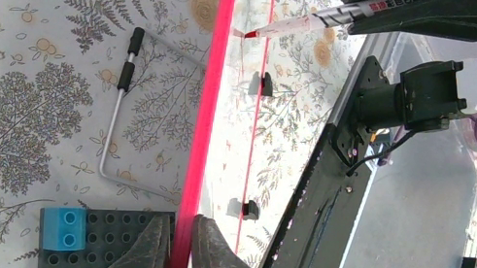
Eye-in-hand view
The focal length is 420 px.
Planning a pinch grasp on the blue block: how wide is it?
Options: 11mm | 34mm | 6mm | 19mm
34mm
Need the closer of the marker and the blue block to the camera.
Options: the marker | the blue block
the marker
